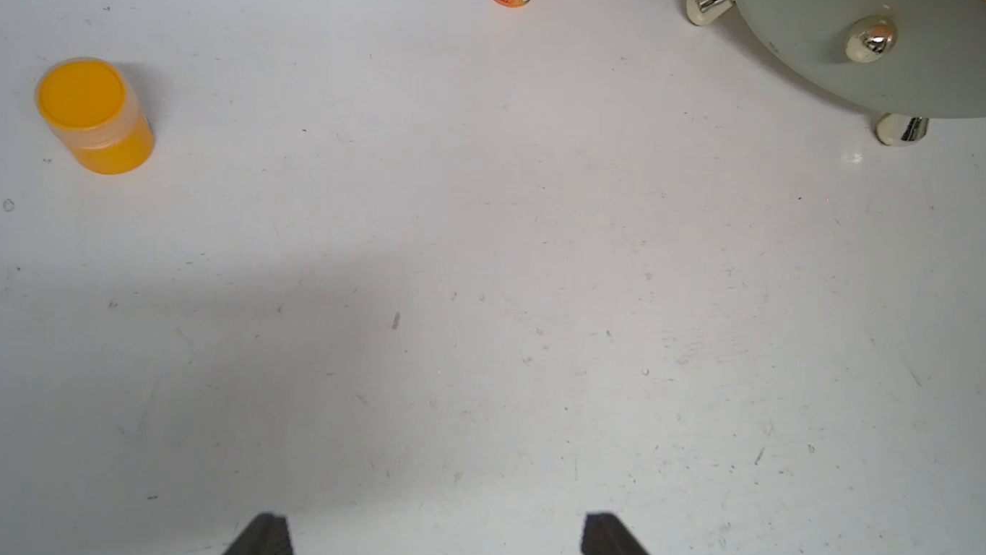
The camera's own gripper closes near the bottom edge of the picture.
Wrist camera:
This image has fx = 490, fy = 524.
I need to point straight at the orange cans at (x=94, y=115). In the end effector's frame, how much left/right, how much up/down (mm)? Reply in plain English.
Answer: To line the gripper up with the orange cans at (x=94, y=115) in its own frame, it should move 134mm to the left and 48mm up.
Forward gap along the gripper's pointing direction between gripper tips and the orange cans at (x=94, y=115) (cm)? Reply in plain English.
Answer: In the pointing direction, the distance still to close between the jaws and the orange cans at (x=94, y=115) is 13.1cm.
